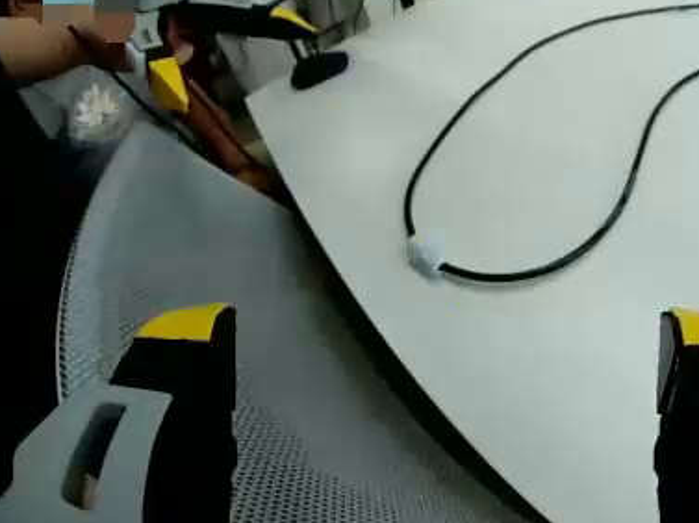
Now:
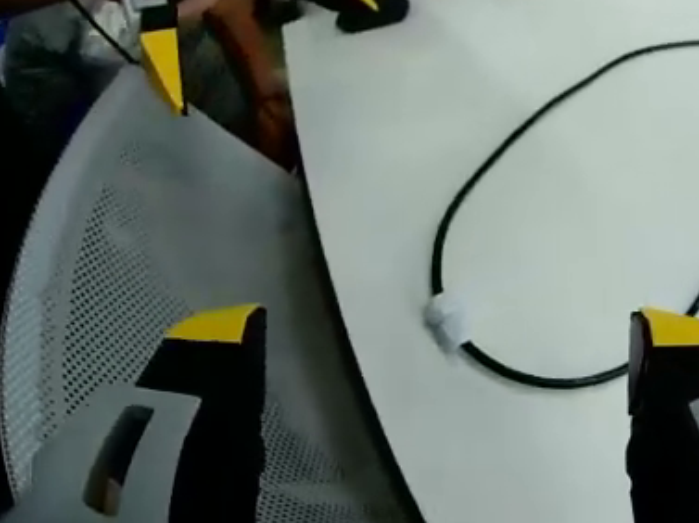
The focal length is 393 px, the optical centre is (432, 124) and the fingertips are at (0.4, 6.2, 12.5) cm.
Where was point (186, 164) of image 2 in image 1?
[196, 193]
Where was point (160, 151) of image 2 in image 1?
[175, 182]
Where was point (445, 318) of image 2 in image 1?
[423, 250]
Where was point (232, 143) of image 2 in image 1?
[228, 179]
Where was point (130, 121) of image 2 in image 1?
[148, 160]
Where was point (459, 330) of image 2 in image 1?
[435, 257]
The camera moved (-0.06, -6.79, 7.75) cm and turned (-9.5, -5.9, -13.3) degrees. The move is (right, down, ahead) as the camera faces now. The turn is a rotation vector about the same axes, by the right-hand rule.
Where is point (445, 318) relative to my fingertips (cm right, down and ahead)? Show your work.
In image 1: (423, 250)
Lens distortion: too large to triangulate
Depth ≈ 21.0 cm
Right of the camera ≈ 0.8 cm
Down from the camera ≈ 11.3 cm
From the fingertips = (right, down, depth) − fingertips = (0.8, 11.3, 21.0) − (0.4, 6.2, 12.5) = (0.4, 5.1, 8.5) cm
Between the fingers? no
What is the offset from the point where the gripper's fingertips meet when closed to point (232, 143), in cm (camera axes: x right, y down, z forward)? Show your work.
In image 1: (228, 179)
Lens distortion: noticeable, but triangulation still works here
With the camera's turn undone = (228, 179) rotated by (9.5, 5.9, 13.3) degrees = (277, 71)
Parallax in y = 71 − 143 = -72 px
Pixels from centre = 71 − 124 = -53 px
Depth = (focal length × move down − pixels from centre × move ahead) / parallax = (393 × (-6.79) − (-53) × 7.75) / (-72) = (-2668.47 − (-410.75)) / (-72) = -2257.72 / (-72) = 31.4 cm
Right of the camera ≈ -17.6 cm
Down from the camera ≈ 1.7 cm
From the fingertips = (right, down, depth) − fingertips = (-17.6, 1.7, 31.4) − (0.4, 6.2, 12.5) = (-18.0, -4.5, 18.9) cm
Between the fingers? no
